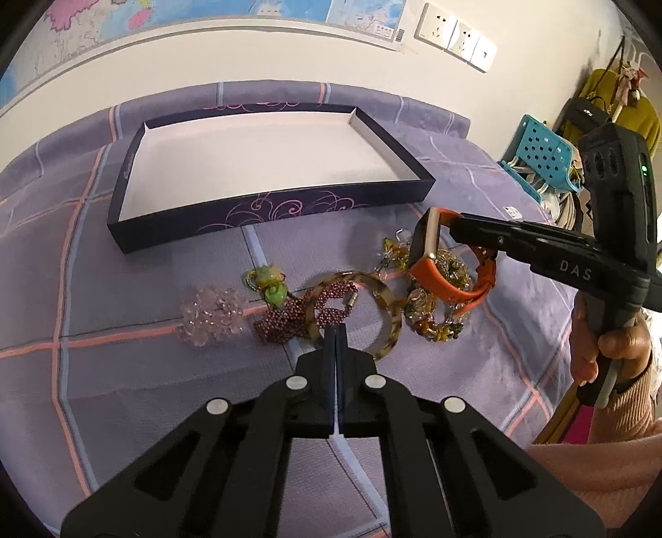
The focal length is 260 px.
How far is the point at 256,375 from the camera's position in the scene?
128 millimetres

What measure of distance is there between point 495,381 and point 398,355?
9.0 centimetres

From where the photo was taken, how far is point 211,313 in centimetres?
13.9

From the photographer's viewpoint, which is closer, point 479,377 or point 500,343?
point 479,377

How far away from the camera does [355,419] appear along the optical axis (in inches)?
2.58

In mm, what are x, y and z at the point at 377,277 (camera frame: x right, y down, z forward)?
(33, 7, 188)

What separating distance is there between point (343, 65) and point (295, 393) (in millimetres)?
462

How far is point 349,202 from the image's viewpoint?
0.217 meters

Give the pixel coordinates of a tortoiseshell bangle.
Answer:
(384,294)

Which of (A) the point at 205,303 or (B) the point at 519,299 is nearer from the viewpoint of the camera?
(A) the point at 205,303

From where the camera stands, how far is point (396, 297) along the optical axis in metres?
0.179

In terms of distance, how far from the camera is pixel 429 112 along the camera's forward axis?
45.3 centimetres

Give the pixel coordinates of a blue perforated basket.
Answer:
(541, 153)

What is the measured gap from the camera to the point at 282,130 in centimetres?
28.2

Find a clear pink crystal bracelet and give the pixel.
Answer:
(211, 316)

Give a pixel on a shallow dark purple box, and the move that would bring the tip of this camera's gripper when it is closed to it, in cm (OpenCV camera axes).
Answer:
(289, 207), offset (-3.3, -8.2, 6.1)

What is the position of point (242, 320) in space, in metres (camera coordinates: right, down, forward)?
(-0.055, 0.032, 0.145)

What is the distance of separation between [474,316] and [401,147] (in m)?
0.207

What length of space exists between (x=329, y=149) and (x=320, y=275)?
7.03 inches

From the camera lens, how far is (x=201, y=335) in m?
0.130

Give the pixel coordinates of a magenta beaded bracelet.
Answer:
[289,318]
